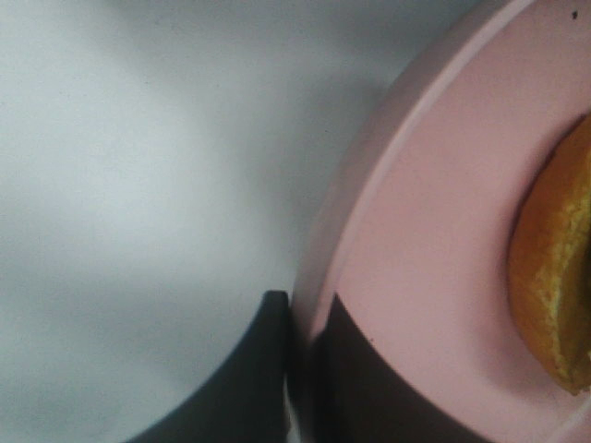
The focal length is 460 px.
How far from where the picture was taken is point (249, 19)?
21.6 cm

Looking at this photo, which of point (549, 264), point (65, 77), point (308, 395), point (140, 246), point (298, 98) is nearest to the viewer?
point (308, 395)

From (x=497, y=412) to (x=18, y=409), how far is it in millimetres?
195

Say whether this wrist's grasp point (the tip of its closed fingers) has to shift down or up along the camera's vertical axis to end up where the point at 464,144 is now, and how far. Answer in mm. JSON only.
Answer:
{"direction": "up", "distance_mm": 46}

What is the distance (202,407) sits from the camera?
0.07m

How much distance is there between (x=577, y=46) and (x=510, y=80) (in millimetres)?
20

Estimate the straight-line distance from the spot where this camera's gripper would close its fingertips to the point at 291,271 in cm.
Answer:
13.9

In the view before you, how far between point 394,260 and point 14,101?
155mm

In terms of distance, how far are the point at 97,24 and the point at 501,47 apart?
0.504ft

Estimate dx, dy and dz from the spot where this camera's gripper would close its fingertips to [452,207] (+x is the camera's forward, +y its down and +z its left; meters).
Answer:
(0.004, -0.030, -0.042)

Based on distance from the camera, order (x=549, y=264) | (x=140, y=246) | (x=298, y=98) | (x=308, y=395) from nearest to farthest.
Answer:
(x=308, y=395), (x=549, y=264), (x=140, y=246), (x=298, y=98)

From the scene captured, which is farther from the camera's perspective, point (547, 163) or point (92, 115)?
point (92, 115)

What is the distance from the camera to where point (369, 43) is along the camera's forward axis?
25.0 cm

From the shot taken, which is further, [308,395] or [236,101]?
[236,101]

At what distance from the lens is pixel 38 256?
19.4 cm

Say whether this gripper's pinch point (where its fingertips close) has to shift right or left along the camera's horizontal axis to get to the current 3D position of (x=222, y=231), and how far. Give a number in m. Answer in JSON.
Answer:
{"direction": "left", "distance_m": 0.037}

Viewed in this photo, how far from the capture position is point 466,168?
0.12 metres

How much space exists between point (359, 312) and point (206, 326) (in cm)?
14.0

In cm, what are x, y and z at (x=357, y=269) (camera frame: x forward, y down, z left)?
(11.5, 1.6, -1.5)

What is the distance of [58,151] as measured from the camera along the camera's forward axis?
0.19 m

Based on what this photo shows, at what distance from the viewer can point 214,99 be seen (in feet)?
0.71

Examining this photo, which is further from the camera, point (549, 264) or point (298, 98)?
point (298, 98)

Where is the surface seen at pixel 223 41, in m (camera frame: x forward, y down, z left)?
(0.212, -0.074, 0.033)

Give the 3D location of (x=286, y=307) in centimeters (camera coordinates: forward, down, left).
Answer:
(10.6, 2.4, 0.2)

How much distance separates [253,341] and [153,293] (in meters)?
0.15

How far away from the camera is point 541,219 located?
13.3cm

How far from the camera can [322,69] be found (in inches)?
9.45
